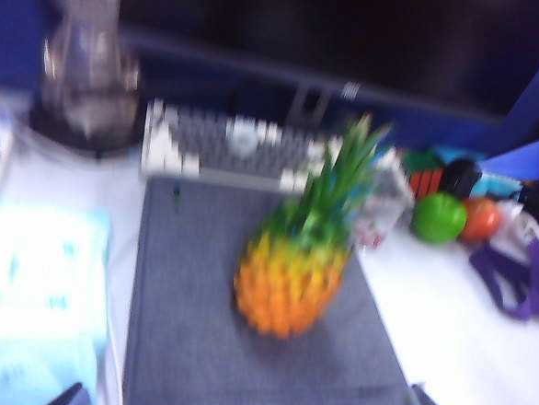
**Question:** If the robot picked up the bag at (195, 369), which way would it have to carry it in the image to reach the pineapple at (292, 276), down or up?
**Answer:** up

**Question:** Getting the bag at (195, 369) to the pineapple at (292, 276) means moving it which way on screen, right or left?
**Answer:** right

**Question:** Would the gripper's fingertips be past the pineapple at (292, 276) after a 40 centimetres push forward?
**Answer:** yes

